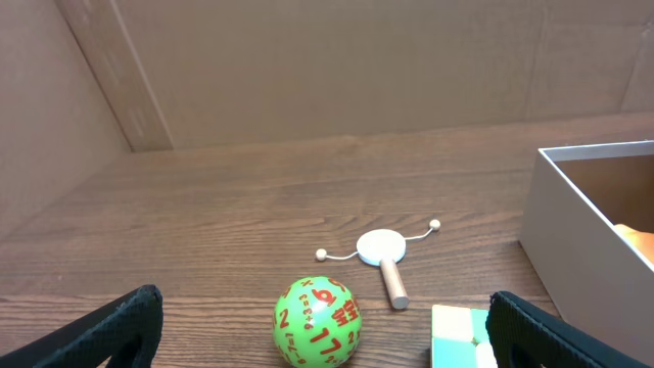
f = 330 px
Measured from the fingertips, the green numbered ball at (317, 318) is 133 millimeters away.
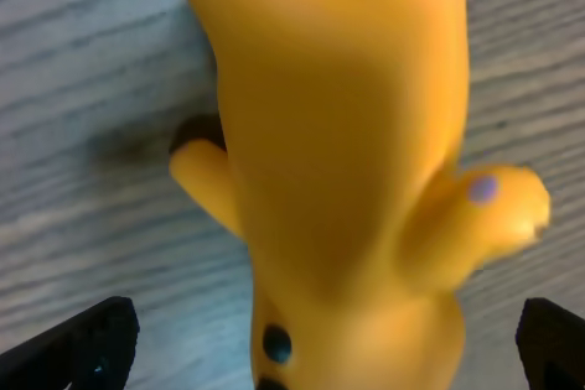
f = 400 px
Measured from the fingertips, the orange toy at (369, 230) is 29 millimeters away.
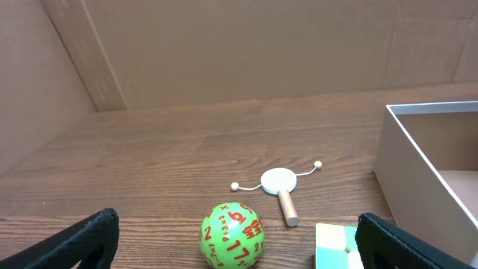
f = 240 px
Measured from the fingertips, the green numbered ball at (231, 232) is 134 millimeters away.
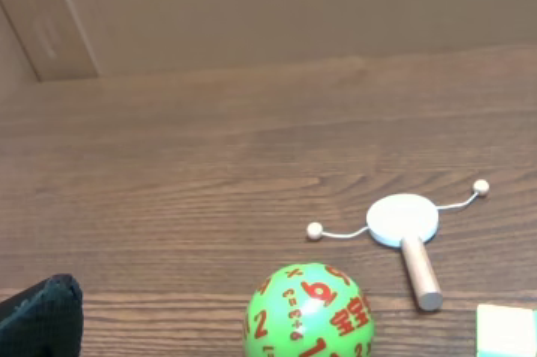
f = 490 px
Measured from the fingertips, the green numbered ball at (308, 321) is 134 millimeters away.
